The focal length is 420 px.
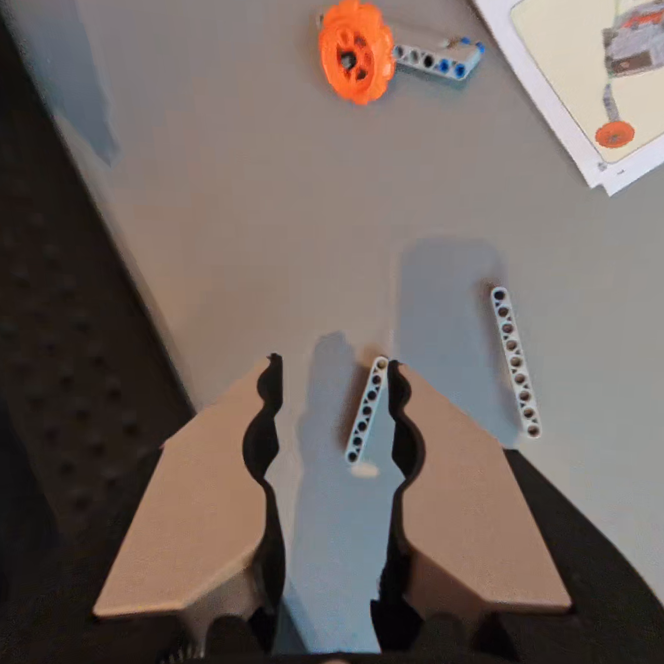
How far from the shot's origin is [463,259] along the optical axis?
0.213 m

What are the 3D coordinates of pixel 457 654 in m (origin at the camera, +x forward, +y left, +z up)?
(0.047, -0.016, -0.041)

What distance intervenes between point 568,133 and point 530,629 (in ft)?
0.720

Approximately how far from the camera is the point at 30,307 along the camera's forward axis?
249 millimetres

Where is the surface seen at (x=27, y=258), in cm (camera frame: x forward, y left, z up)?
(25.5, 17.4, 3.8)

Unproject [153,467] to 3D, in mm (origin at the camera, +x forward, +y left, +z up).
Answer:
(86, 38, -30)

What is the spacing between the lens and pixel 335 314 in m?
0.225

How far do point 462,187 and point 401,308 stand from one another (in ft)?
0.217

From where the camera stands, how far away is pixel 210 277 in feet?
0.811

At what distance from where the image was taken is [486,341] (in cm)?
20.3

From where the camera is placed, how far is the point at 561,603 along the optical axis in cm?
5.6

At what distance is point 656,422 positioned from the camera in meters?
0.178

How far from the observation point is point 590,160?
204 millimetres

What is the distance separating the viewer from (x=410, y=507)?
0.244 feet

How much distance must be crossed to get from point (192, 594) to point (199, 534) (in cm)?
1.2
